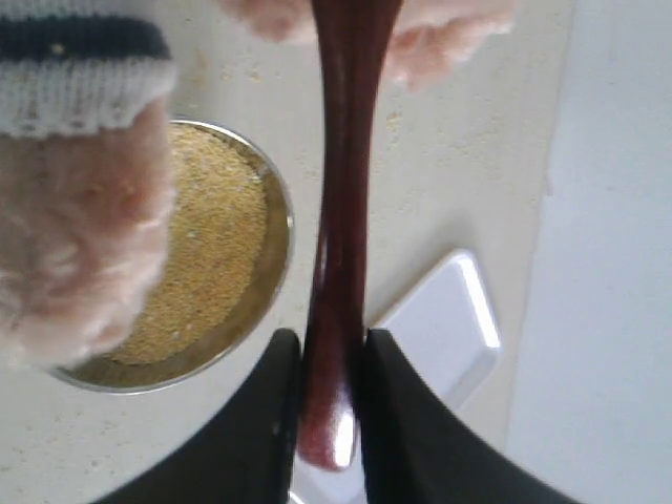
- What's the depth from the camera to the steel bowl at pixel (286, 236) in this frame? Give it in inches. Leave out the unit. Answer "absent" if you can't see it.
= 11.4
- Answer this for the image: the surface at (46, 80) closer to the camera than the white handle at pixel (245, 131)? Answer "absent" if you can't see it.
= absent
